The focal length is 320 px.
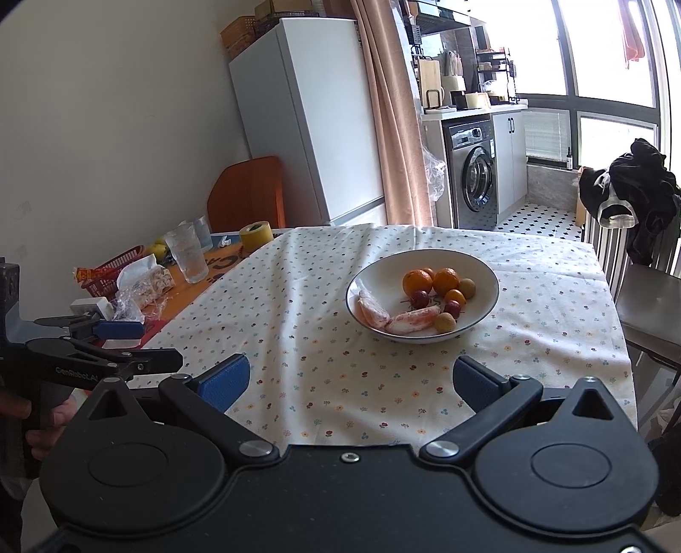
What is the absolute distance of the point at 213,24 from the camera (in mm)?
1093

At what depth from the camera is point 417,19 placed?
4.714 ft

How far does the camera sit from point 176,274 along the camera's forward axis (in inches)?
29.10

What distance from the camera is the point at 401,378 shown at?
340 mm

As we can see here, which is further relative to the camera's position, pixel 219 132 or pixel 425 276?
pixel 219 132

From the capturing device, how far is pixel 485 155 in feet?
6.122

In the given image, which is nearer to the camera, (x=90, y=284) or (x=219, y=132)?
(x=90, y=284)

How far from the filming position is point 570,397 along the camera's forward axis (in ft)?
0.219

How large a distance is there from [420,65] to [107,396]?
1.899m

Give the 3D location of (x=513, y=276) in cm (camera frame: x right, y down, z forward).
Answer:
(25.7, -0.7, 45.0)

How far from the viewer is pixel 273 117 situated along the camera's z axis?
119.2 centimetres

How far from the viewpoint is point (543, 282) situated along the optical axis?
416 millimetres

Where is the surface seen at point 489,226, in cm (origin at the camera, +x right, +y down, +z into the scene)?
(100.7, -39.3, 210.3)

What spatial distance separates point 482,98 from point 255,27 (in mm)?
1502

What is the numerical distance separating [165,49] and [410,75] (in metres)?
1.172

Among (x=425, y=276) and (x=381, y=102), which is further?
(x=381, y=102)

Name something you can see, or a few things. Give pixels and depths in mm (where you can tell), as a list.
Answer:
- red basket (113, 272)
- white bowl (370, 281): 476 mm
- yellow tape roll (256, 235): 738 mm

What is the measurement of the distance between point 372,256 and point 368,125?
0.920 metres
